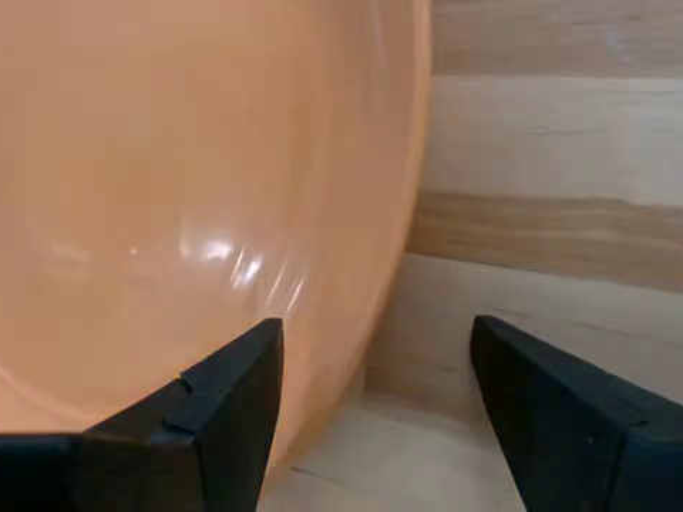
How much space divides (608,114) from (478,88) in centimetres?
2.8

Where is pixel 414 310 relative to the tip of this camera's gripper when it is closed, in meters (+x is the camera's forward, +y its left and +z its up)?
(0.006, -0.008, 0.005)

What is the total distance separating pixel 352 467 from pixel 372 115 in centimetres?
9.2

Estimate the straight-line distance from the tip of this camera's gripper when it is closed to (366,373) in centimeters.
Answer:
1.7

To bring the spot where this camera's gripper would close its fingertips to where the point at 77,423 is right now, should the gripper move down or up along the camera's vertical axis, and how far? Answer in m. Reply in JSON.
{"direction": "down", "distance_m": 0.035}

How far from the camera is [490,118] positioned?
10.6 centimetres

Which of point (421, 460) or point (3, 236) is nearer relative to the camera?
point (421, 460)

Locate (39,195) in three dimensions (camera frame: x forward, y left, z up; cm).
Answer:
(15.8, 10.4, 2.1)

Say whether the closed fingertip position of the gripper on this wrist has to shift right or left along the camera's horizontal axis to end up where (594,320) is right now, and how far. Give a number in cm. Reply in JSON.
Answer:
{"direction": "right", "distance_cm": 4.5}

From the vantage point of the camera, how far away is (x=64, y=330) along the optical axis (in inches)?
5.96

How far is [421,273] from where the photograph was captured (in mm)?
114

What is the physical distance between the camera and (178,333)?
0.14m

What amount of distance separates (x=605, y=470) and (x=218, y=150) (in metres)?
0.12

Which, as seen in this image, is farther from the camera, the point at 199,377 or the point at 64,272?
the point at 64,272

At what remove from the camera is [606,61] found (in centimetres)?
9.7

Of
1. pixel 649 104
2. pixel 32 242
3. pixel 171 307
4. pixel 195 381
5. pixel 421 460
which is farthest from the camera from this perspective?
pixel 32 242

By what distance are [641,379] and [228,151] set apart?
11.6 centimetres

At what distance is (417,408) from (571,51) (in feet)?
0.29

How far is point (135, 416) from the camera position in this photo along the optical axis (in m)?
0.06

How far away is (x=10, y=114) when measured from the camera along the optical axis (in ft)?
0.53

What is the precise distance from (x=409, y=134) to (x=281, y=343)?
2.24 inches

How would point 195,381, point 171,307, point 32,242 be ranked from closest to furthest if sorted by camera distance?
point 195,381 < point 171,307 < point 32,242

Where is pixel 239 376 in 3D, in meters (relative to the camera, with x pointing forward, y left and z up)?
(0.073, 0.016, -0.019)

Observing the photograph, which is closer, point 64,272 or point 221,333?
point 221,333

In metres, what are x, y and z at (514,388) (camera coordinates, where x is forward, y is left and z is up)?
(0.086, -0.032, -0.025)

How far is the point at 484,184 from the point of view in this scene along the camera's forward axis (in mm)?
108

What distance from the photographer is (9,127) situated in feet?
0.53
